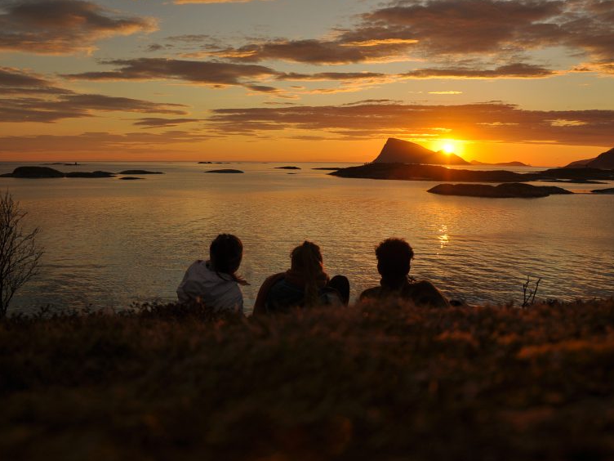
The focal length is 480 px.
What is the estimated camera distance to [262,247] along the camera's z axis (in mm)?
33498

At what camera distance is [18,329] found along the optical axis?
18.4 ft

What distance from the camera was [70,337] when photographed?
190 inches

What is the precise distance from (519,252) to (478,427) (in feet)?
110

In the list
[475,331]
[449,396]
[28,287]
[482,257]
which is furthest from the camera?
[482,257]

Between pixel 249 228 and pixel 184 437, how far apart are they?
41.5 m

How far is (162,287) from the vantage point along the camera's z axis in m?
22.4

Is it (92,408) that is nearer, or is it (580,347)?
(92,408)

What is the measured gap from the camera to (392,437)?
2.29 meters

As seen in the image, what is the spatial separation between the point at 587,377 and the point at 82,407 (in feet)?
9.80

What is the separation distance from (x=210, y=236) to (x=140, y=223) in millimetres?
11188

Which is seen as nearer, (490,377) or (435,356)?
(490,377)

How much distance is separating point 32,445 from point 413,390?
1.97 metres

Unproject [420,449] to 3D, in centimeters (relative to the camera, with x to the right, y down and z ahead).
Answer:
(52, 100, 217)

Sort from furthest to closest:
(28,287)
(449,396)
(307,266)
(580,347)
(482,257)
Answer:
(482,257) > (28,287) > (307,266) > (580,347) > (449,396)

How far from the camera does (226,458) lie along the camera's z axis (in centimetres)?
214

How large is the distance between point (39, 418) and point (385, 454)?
190 cm

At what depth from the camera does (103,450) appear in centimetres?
212

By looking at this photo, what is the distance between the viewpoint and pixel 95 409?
2750 mm

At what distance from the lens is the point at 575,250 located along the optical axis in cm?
3390

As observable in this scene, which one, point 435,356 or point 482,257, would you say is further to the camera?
point 482,257

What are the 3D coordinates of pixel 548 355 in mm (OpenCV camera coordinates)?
(1674, 865, 3267)

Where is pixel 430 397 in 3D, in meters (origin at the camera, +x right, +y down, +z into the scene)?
(0.71, 0.95, 2.72)
